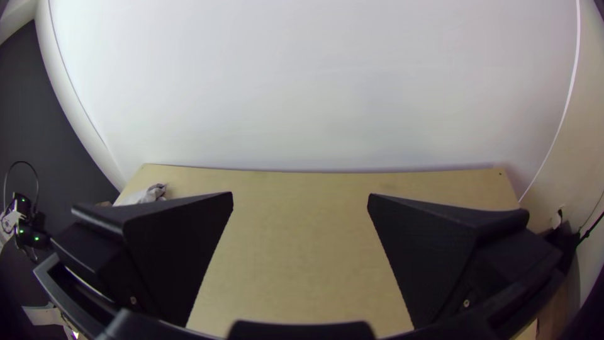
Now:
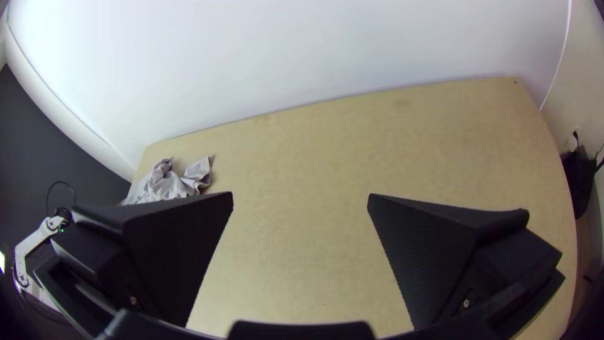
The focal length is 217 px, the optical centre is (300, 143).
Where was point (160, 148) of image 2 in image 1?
[156, 171]
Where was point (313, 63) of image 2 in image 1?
[317, 135]
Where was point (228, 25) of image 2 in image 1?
[249, 83]
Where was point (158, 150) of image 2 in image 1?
[154, 172]
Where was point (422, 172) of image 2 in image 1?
hidden
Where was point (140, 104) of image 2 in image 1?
[148, 124]
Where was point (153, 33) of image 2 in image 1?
[179, 66]
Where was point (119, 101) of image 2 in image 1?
[129, 114]
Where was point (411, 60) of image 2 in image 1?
[406, 146]
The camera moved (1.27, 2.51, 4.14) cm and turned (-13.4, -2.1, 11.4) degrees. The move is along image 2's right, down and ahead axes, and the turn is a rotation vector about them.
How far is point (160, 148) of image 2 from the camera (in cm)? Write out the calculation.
Match in image 1: (156, 171)
Lens distortion: too large to triangulate
Estimated depth ~ 64.9 cm
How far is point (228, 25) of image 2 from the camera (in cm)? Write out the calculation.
Match in image 1: (249, 83)
Lens distortion: too large to triangulate
Estimated depth ~ 34.1 cm
